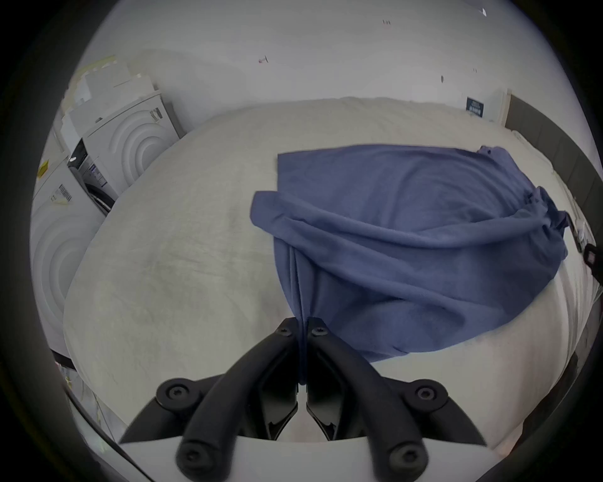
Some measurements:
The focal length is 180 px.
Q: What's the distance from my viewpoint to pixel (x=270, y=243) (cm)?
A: Looks like 18.8 centimetres.
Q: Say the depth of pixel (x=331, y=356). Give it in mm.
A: Approximately 67 millimetres.
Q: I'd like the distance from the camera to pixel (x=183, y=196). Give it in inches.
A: It's about 10.9 inches away.
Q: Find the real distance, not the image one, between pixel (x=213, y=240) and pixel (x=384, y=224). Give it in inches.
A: Looks like 7.8 inches.
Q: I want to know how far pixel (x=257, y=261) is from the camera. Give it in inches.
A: Roughly 7.0 inches from the viewpoint.
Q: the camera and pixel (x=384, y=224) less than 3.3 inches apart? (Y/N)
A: N
